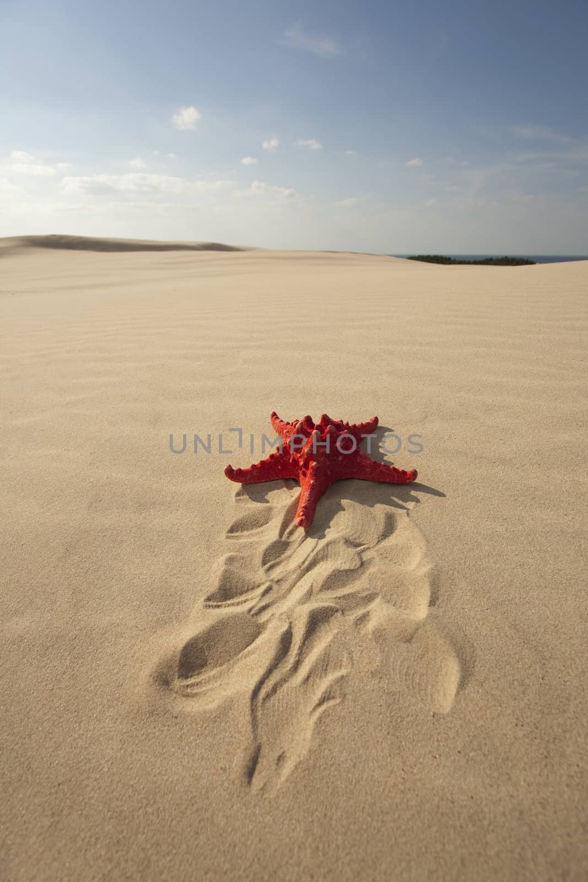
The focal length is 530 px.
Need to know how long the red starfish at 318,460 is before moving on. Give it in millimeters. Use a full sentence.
Physically, the red starfish at 318,460 is about 190 millimeters in length.

